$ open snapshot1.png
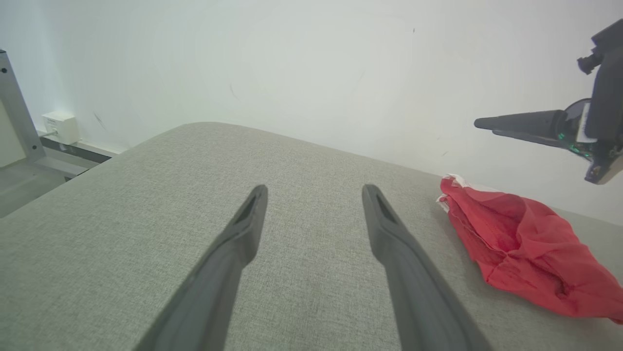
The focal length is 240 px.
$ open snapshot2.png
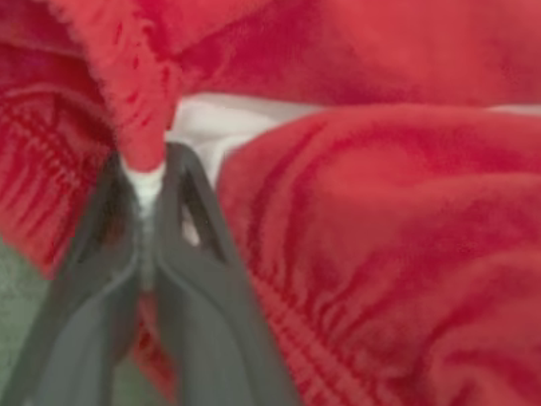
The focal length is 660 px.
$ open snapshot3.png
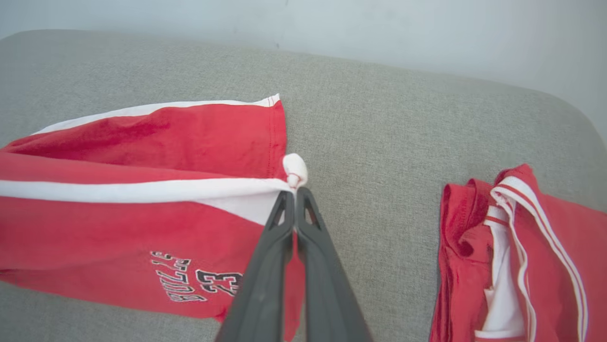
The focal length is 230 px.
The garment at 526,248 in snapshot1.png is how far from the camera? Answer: Around 210 mm.
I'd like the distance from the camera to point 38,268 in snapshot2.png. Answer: Around 93 mm.
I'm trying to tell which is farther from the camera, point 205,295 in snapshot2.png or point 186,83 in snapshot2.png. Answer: Point 186,83 in snapshot2.png.
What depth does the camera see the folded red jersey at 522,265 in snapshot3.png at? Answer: Around 166 mm.
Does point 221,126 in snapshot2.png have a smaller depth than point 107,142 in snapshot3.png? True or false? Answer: True.
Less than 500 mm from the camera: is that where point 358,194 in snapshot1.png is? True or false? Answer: True.
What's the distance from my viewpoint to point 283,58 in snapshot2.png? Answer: Around 117 mm.
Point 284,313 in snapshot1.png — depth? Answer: Around 184 mm.
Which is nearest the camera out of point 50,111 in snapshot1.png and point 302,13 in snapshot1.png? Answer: Point 302,13 in snapshot1.png.
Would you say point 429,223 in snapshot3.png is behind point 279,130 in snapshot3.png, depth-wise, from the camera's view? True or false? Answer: False.
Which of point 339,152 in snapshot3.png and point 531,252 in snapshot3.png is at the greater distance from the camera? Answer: Point 339,152 in snapshot3.png.
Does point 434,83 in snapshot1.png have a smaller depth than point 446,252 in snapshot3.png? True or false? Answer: False.
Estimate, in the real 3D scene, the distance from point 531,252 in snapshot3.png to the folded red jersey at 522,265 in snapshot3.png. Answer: Around 17 mm.
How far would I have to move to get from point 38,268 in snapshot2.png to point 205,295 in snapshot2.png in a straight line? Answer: Around 31 mm.
